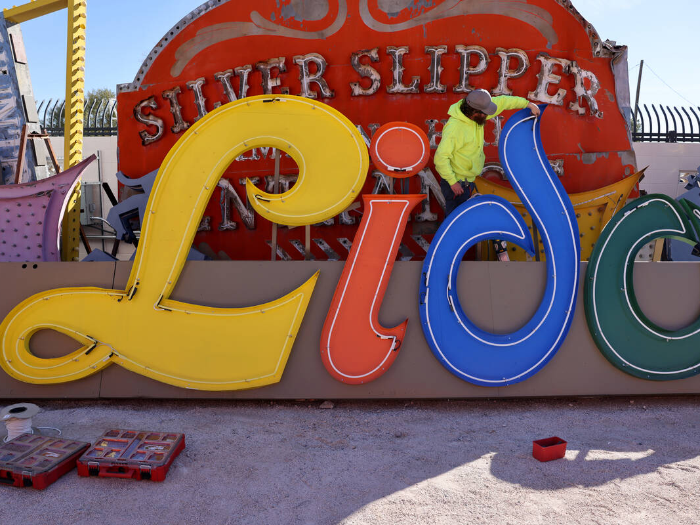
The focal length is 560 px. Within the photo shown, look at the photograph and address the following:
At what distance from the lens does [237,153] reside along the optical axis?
5067 mm

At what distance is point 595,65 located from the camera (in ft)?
21.1

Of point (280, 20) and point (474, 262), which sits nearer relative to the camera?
point (474, 262)

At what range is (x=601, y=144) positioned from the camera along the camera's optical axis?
633cm

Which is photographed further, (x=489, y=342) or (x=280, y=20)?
(x=280, y=20)

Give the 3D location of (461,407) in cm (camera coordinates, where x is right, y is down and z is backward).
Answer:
(100, 130, -500)

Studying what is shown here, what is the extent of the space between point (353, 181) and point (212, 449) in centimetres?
245

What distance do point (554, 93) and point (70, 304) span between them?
5.44 meters

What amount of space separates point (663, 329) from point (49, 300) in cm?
546

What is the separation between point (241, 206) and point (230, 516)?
3.89 m

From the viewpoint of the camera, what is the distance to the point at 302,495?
335 centimetres

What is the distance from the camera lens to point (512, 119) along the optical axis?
512 cm

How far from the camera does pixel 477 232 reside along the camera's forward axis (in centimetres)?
496

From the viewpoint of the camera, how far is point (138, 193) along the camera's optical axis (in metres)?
6.66

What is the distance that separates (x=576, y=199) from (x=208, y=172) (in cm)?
381

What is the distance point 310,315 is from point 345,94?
9.12 ft

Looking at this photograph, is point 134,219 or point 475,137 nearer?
point 475,137

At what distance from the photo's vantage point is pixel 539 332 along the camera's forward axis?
4938mm

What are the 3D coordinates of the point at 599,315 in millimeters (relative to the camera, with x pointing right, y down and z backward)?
(2240, 480, -4991)

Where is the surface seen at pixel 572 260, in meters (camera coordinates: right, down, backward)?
(2.00, -0.01, -5.01)

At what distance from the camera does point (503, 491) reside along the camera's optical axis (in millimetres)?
3402
